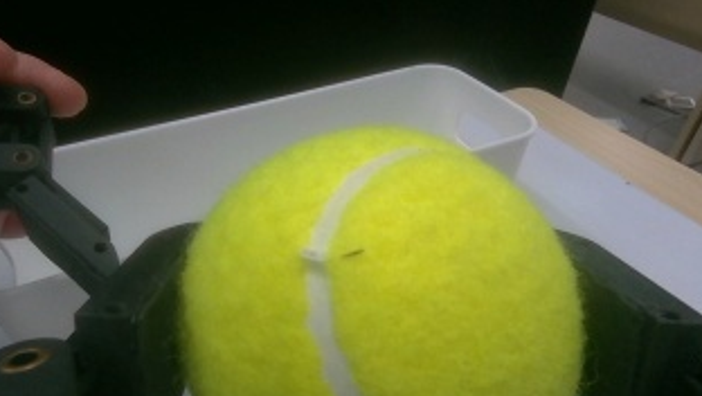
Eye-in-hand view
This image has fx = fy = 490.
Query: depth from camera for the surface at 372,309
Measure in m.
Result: 0.059 m.
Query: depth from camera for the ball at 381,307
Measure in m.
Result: 0.059 m.
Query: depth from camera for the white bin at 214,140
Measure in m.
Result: 0.273 m.
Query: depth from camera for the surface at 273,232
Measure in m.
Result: 0.063 m.
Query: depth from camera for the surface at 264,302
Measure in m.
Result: 0.060 m.
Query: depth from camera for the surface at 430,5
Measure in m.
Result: 1.337 m.
